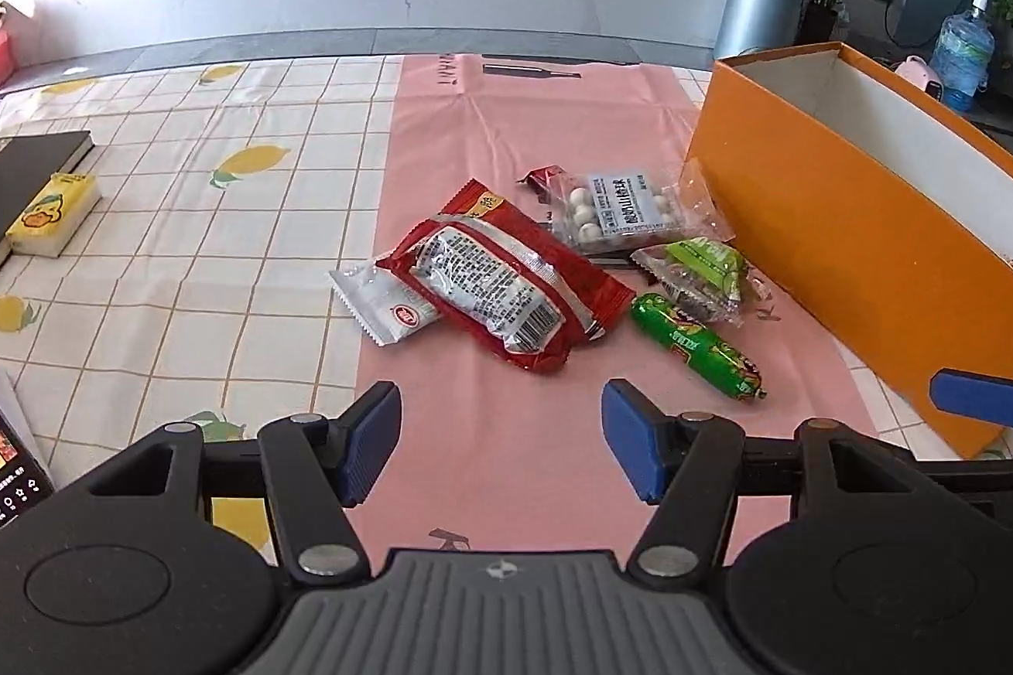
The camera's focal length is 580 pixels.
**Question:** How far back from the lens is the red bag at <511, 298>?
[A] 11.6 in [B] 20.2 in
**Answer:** [A]

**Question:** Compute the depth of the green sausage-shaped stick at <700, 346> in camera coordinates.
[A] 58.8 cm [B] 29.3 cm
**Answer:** [B]

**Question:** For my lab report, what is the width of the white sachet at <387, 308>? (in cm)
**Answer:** 3.3 cm

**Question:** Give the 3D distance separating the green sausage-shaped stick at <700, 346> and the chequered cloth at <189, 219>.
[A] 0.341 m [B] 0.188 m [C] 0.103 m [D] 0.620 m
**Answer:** [A]

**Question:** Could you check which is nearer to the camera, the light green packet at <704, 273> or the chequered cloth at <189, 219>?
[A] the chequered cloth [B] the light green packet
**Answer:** [B]

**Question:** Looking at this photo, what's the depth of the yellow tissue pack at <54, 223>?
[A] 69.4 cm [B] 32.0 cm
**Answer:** [B]

